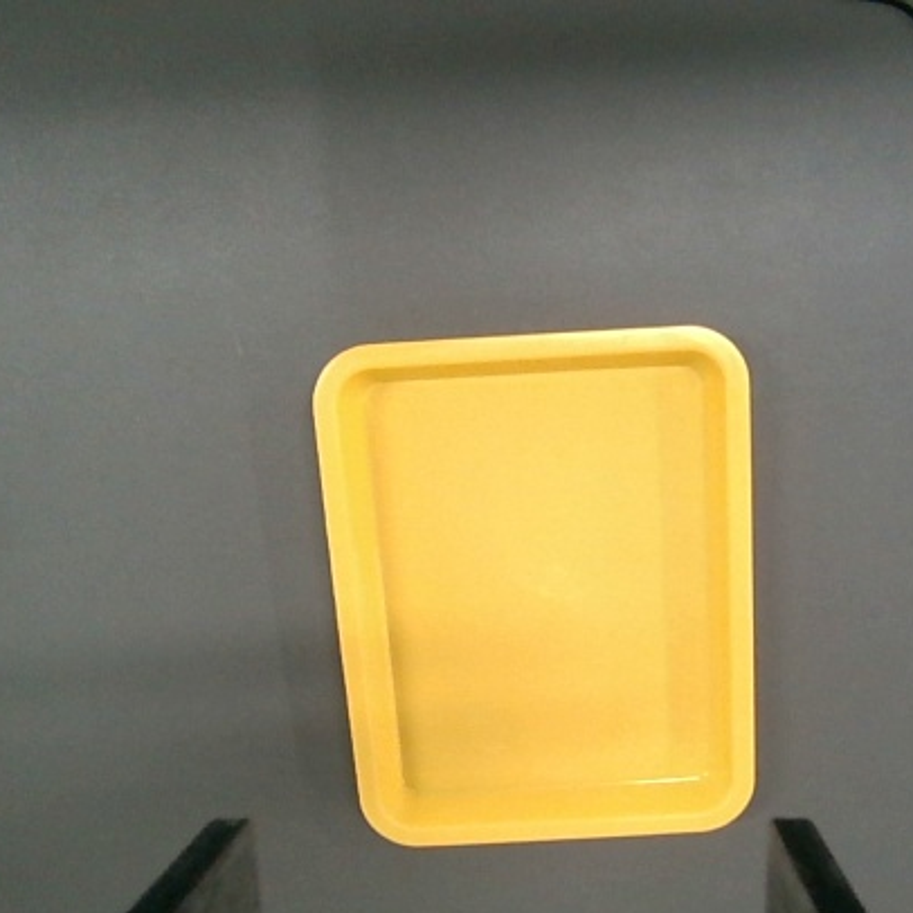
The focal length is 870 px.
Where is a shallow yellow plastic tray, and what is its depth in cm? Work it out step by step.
Position in the image: (538, 493)
Endpoints: (528, 335), (556, 838)
Size in pixels = sqrt((556 - 528)**2 + (838 - 335)**2) = 504 px
Real size ~ 33.4 cm
Distance from the camera = focal length * real size / size in pixels = 870 * 33.4 / 504 = 57.7 cm
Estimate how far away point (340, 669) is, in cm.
59.6
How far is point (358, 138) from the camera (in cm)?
52.7
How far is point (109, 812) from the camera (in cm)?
62.1
